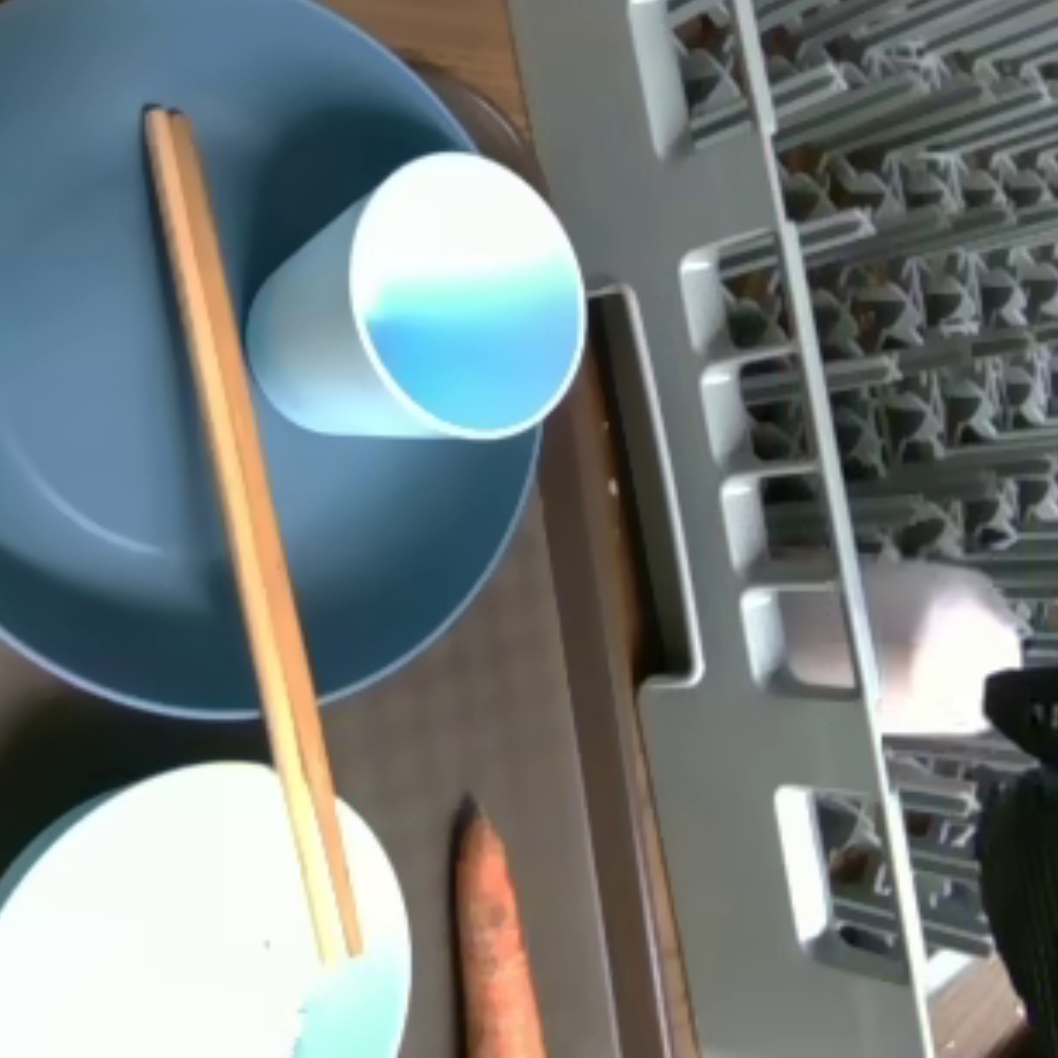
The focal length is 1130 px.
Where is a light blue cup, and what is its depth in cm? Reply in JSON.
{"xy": [420, 312], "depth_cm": 34.7}
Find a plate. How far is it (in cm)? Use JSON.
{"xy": [143, 949], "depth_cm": 30.3}
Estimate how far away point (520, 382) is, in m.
0.315
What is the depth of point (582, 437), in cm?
42.4
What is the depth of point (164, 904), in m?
0.306
